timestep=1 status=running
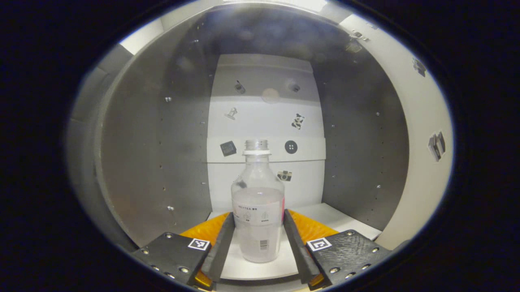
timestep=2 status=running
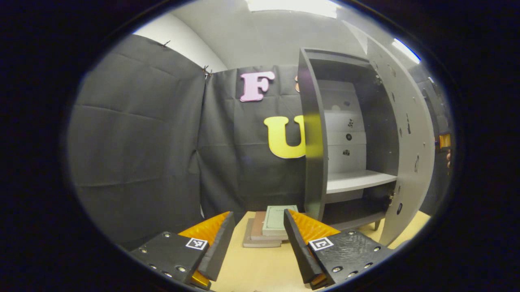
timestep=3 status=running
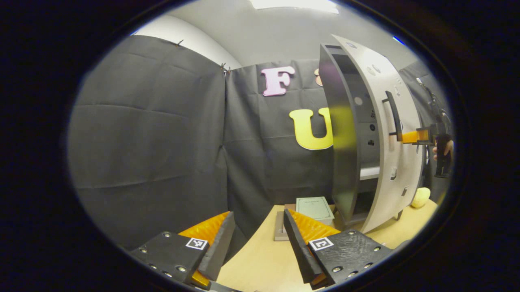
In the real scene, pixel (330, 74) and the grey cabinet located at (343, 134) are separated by 33.1 cm, point to point.
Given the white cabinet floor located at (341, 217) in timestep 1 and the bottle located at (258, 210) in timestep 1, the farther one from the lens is the white cabinet floor.
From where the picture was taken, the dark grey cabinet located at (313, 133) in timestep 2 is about 51.0 cm away.
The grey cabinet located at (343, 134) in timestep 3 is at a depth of 48.0 cm.
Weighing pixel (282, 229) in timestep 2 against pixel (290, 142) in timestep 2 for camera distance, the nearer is pixel (282, 229) in timestep 2.
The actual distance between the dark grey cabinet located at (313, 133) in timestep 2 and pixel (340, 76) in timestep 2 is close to 50.6 cm.
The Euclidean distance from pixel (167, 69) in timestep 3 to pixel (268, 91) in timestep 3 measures 81.5 cm.
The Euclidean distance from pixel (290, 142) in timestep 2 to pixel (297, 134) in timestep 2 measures 8.4 cm.
